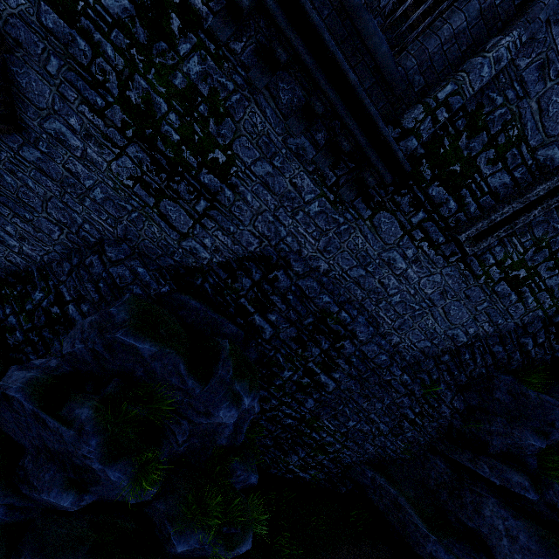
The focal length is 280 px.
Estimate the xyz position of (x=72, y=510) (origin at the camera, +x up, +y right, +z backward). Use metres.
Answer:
(-4.92, -4.40, -5.96)

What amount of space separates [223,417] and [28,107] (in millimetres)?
7604

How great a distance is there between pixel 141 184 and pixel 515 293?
388 inches

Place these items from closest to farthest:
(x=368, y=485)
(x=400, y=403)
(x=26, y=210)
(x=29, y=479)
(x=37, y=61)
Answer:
(x=37, y=61)
(x=29, y=479)
(x=26, y=210)
(x=400, y=403)
(x=368, y=485)

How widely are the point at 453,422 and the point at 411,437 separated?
156cm

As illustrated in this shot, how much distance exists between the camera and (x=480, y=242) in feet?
21.6

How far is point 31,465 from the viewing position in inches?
231

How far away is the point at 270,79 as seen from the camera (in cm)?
498

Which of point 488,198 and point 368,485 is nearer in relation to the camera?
point 488,198

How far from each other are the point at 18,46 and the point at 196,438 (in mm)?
9261

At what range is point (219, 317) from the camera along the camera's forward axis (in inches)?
295

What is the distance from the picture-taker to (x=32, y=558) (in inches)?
235

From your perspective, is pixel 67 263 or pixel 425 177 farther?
pixel 67 263

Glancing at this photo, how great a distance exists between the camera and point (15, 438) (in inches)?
241

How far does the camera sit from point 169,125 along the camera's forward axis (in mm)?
5609

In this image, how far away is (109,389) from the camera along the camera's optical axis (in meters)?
5.94

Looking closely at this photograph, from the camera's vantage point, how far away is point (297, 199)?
6.33 metres

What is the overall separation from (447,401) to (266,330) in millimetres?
6722

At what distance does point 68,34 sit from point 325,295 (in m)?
7.27

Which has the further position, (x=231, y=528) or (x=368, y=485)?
(x=368, y=485)

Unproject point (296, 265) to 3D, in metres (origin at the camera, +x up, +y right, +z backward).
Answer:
(0.35, 0.43, -7.14)

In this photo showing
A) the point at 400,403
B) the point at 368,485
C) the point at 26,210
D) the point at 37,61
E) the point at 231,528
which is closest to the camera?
the point at 37,61

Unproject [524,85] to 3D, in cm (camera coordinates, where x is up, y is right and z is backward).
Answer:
(350, 442, -504)
